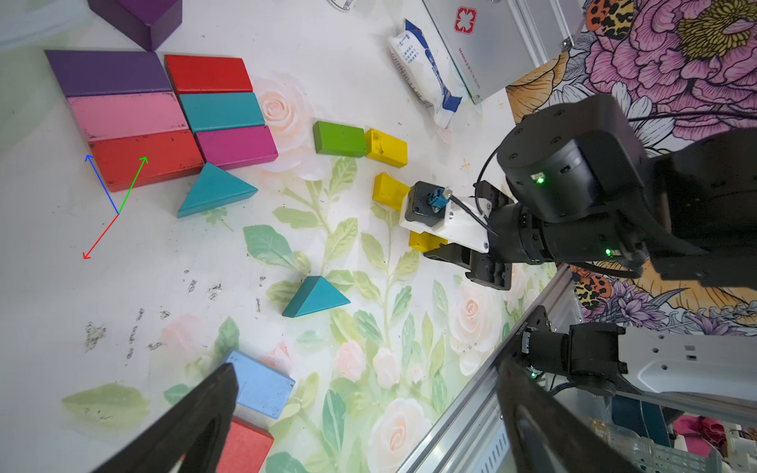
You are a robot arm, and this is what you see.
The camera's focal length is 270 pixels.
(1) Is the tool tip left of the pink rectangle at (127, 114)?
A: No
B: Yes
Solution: A
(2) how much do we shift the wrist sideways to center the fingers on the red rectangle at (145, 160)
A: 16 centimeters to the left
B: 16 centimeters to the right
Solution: A
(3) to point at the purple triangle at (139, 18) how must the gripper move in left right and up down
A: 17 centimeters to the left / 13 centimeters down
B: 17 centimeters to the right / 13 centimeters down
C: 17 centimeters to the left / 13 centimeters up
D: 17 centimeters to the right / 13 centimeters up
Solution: C
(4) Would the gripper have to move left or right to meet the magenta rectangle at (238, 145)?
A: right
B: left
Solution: B
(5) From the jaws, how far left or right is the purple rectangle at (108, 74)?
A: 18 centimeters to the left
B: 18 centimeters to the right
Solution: A
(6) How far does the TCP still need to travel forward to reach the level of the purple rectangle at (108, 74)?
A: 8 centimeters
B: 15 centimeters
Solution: B
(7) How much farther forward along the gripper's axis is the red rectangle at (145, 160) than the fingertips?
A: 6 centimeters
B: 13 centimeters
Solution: B
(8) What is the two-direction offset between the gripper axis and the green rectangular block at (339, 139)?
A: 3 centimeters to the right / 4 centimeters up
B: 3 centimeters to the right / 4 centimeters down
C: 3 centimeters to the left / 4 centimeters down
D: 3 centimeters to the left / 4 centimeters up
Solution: D
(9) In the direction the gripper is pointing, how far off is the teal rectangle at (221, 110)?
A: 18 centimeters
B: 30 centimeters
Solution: A
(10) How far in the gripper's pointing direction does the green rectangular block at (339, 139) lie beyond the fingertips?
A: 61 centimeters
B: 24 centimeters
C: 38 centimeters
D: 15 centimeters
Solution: B
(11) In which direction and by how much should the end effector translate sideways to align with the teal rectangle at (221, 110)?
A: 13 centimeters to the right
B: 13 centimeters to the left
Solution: B
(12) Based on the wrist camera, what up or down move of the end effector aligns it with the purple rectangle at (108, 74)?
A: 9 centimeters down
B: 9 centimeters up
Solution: B
